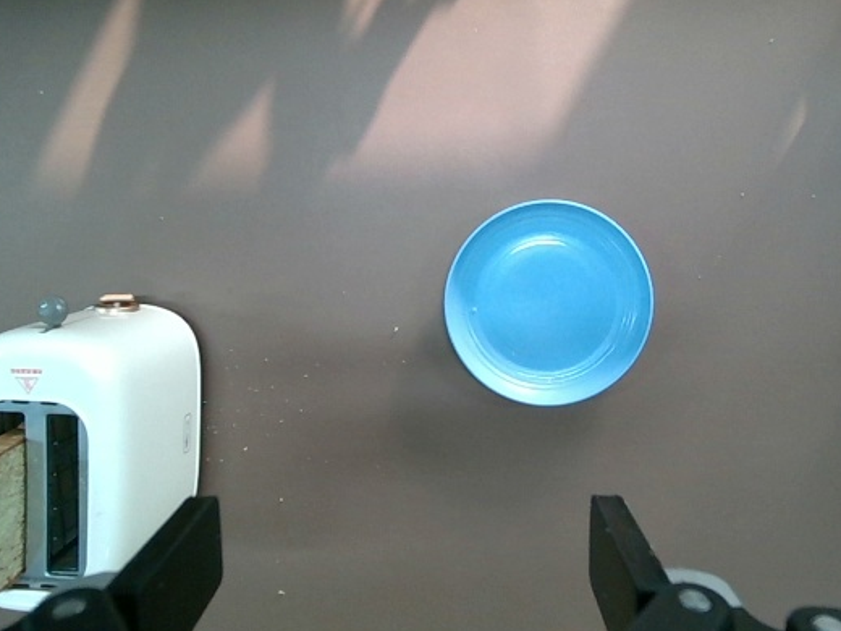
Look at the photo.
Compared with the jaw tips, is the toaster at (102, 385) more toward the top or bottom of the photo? The toaster at (102, 385) is closer to the top edge than the jaw tips.
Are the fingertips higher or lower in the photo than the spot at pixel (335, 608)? The fingertips are higher in the photo.
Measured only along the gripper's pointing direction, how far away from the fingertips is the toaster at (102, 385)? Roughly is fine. Looks like 0.30 m.
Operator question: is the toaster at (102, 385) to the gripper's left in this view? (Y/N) Y.
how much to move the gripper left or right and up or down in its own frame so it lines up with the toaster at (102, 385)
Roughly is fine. Move the gripper 0.25 m left and 0.05 m down.
